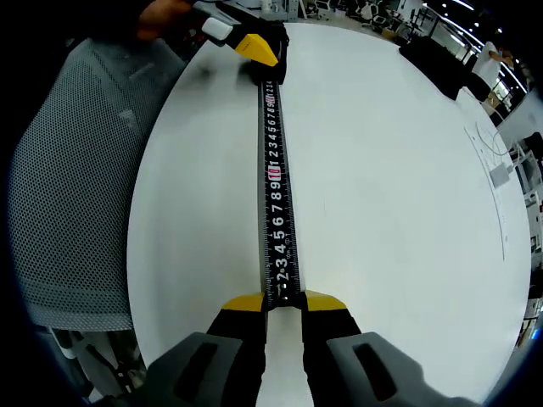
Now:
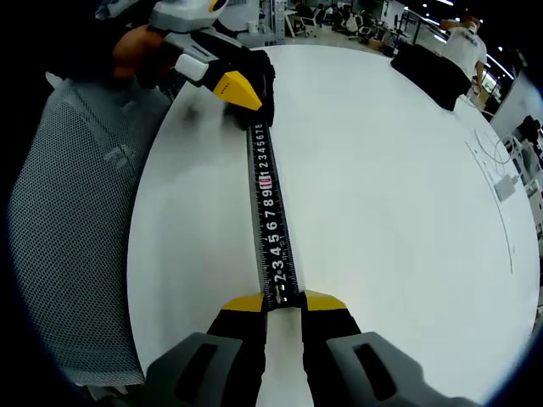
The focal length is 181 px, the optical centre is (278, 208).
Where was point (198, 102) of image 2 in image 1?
[212, 64]
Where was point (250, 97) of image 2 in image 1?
[268, 55]
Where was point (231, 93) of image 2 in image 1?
[251, 51]
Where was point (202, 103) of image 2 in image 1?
[216, 65]
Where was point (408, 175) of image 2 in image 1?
[404, 142]
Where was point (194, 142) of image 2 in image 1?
[208, 95]
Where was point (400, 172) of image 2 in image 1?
[396, 138]
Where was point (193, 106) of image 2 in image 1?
[207, 67]
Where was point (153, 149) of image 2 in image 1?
[166, 101]
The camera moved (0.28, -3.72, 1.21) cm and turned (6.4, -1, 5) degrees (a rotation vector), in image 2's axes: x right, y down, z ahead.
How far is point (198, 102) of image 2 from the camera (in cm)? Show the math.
In image 1: (212, 64)
Lens distortion: too large to triangulate
Depth by eye ≈ 24.1 cm
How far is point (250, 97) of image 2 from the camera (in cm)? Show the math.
In image 1: (268, 55)
Lens distortion: too large to triangulate
Depth by eye ≈ 14.7 cm
